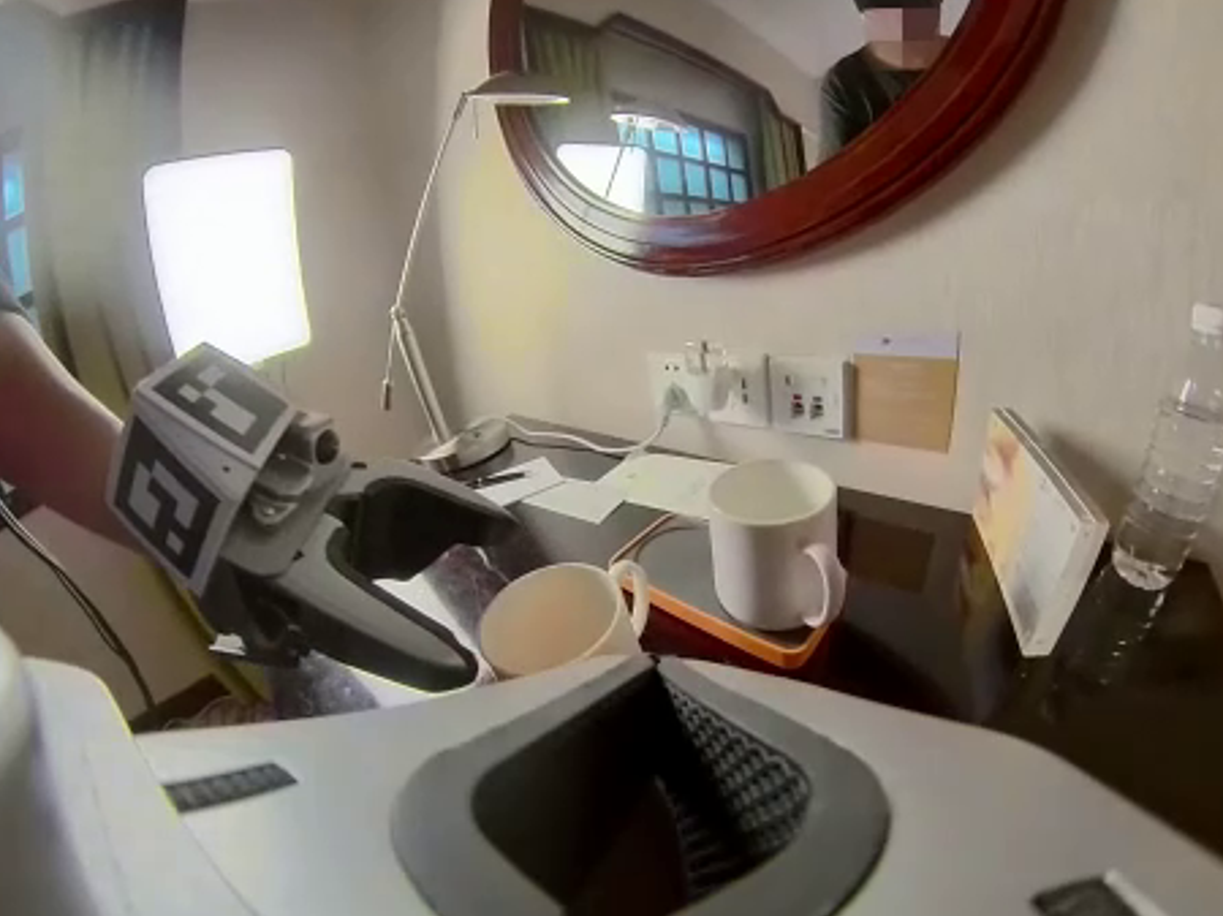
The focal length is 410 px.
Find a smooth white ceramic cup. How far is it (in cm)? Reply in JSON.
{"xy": [748, 525], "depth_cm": 22.6}
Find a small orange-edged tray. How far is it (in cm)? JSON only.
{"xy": [669, 550], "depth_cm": 36.0}
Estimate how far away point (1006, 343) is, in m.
0.288
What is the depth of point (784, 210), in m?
0.355
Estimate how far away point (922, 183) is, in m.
0.269
